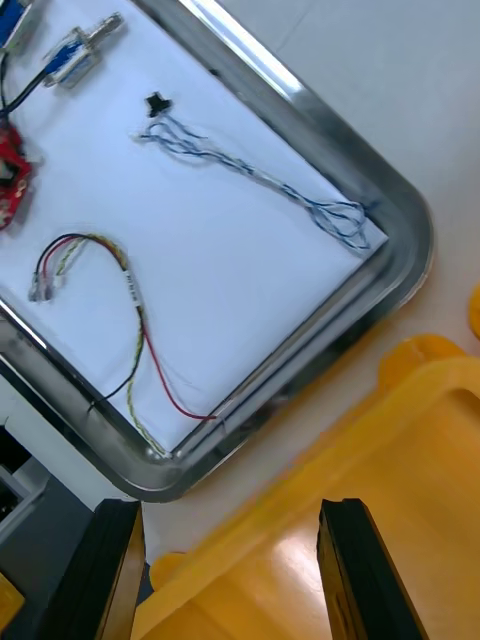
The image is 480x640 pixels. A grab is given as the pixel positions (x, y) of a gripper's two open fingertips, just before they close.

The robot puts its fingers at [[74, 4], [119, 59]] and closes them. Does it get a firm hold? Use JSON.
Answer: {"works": false, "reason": "slips"}

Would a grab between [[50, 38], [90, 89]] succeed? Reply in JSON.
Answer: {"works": true}

